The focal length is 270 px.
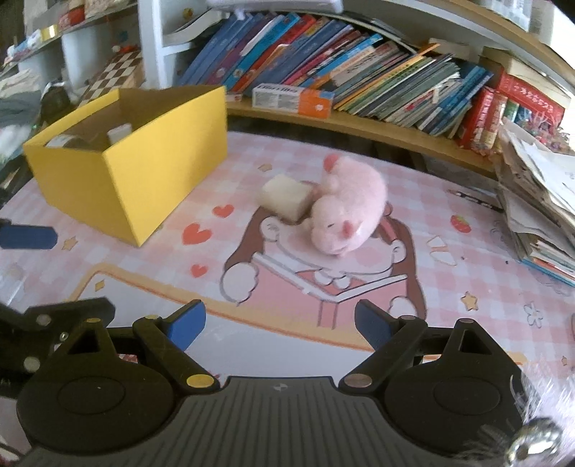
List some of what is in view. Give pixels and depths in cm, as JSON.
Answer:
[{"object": "cream foam block", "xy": [285, 198], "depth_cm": 30.2}, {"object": "pink plush pig", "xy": [346, 208], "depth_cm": 24.7}]

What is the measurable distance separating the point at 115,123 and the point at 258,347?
1.523 feet

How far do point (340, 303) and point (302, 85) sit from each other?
42.2 cm

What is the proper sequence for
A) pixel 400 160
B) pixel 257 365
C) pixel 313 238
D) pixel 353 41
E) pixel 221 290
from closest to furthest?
pixel 257 365 → pixel 221 290 → pixel 313 238 → pixel 353 41 → pixel 400 160

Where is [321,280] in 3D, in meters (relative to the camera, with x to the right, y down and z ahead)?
(0.041, 0.040, 0.257)

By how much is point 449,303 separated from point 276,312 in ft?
0.61

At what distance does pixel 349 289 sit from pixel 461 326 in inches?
7.10

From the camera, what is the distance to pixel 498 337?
0.679 ft

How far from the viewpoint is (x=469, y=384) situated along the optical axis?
0.05 meters

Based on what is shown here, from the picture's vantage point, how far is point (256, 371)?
193 mm

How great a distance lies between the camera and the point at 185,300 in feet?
0.77

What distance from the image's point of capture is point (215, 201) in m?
0.33

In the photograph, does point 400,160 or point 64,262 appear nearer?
point 64,262

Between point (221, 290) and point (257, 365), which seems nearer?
point (257, 365)

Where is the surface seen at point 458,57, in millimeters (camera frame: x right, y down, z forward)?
(370, -374, 361)

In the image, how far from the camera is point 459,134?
1.424 ft

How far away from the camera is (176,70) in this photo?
0.48 metres

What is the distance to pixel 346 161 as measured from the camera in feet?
0.87
